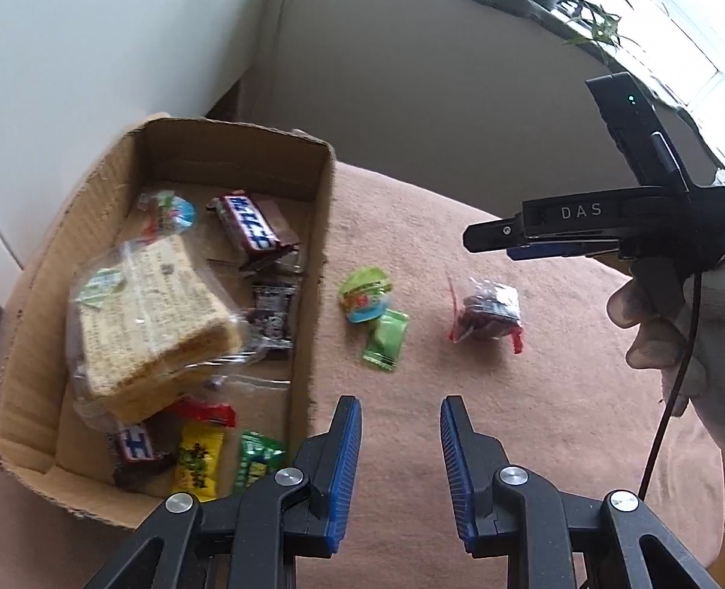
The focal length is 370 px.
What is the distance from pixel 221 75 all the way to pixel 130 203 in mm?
408

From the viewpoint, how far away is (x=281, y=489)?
2.94 inches

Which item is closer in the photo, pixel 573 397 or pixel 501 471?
pixel 501 471

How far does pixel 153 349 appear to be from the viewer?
0.465ft

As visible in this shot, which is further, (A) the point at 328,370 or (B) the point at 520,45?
(B) the point at 520,45

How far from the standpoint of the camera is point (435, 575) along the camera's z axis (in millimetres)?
180

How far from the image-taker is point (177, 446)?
0.588 ft

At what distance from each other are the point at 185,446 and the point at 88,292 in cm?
10.5

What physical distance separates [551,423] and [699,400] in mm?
145

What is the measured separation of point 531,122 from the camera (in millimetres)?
663

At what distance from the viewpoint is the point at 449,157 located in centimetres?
78.4

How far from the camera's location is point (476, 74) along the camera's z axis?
60.0cm

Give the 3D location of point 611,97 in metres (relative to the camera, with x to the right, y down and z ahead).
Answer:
(0.132, -0.111, 0.146)

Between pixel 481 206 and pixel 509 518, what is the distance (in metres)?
0.915

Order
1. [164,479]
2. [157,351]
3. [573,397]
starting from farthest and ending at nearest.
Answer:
1. [573,397]
2. [164,479]
3. [157,351]

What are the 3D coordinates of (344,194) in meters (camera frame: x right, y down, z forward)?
(-0.017, -0.089, 0.322)

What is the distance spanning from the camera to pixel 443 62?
59.3 cm
